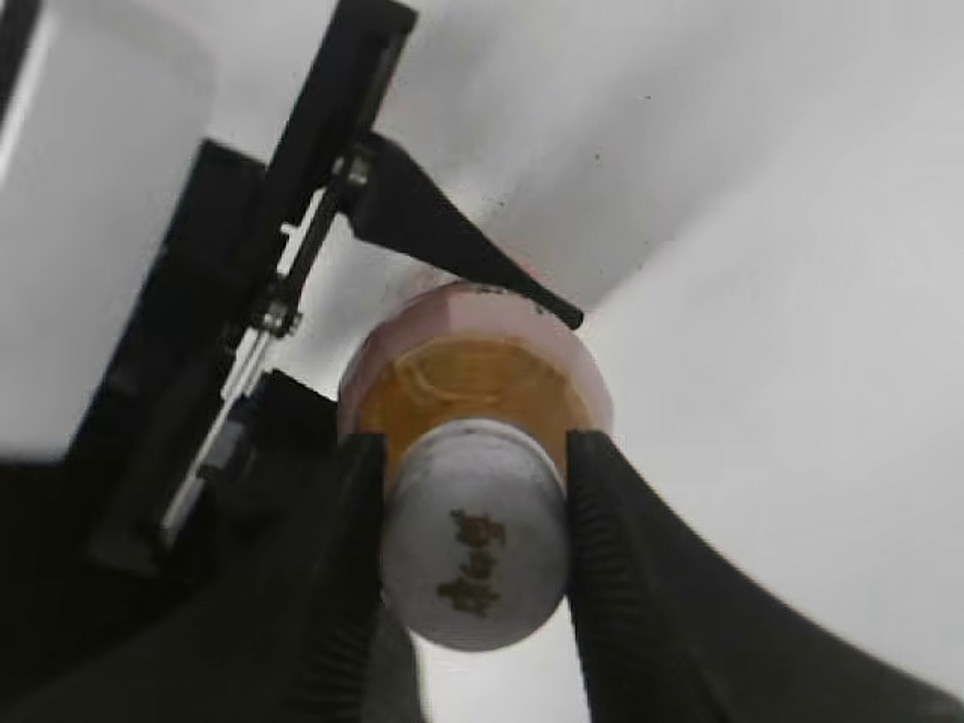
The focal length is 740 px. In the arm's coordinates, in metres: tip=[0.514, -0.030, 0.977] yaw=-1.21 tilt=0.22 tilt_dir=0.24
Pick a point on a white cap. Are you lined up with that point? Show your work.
White cap: pixel (475, 536)
Spot straight below the gripper: (478, 489)
Gap right in the picture ~ -0.001 m
Gap up in the picture ~ -0.001 m
Picture right, in the arm's axes = (cos(yaw), sin(yaw)) = (cos(-1.21), sin(-1.21)) = (0.353, -0.936)
Picture up, in the arm's axes = (-sin(yaw), cos(yaw)) = (0.936, 0.353)
Move = gap right * picture right + gap up * picture up = -0.001 * (0.353, -0.936) + (-0.001) * (0.936, 0.353) = (-0.001, 0.001) m
Goal = tip + move = (0.514, -0.030) + (-0.001, 0.001) = (0.513, -0.029) m
Distance to move = sqrt((-0.001)**2 + 0.001**2) = 0.001 m
Lined up (within 0.02 m)? 0.001 < 0.02, so yes
